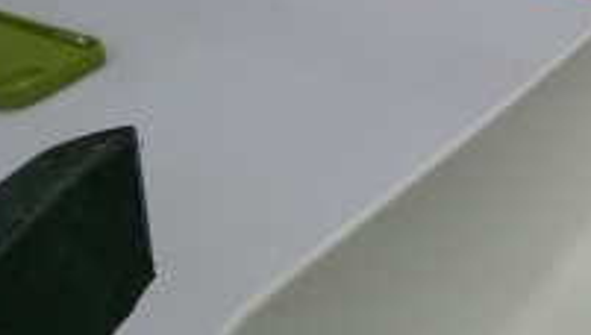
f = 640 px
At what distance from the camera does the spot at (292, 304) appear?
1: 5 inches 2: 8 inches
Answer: 1
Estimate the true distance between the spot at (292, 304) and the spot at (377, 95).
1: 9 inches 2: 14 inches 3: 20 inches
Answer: 1
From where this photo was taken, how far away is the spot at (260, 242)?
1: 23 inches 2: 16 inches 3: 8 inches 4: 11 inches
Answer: 4
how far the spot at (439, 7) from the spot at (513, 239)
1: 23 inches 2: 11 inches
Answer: 2
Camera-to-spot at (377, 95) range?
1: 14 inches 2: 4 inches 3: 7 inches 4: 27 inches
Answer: 1
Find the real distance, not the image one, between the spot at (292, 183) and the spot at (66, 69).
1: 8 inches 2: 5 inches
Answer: 1
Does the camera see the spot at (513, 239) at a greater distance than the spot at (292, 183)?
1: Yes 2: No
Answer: 2
